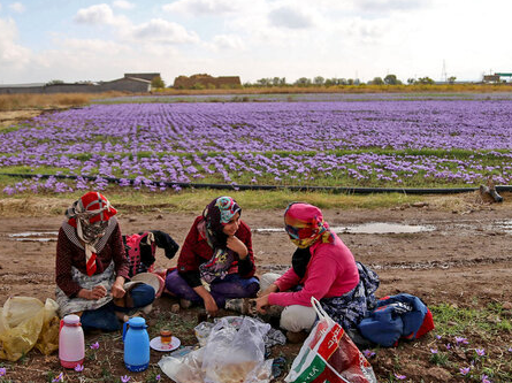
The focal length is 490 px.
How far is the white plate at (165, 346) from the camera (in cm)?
375.0
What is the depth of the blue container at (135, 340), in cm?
345.1
